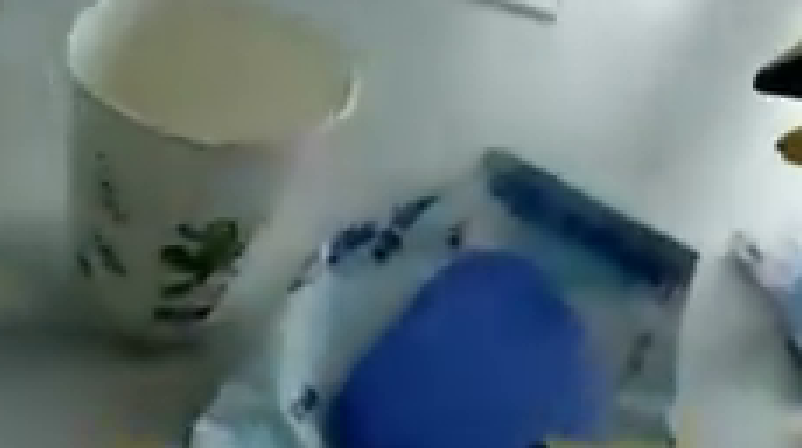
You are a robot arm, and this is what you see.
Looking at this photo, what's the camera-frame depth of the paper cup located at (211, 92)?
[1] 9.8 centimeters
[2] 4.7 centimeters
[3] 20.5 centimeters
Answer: 3
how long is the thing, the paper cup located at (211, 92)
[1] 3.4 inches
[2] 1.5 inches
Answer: 1
